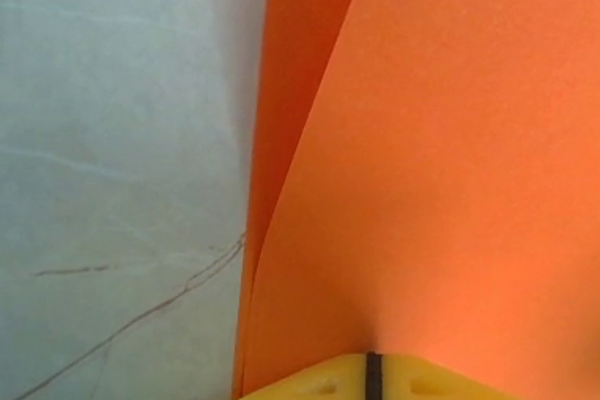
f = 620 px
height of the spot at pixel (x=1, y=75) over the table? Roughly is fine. roughly 0.00m
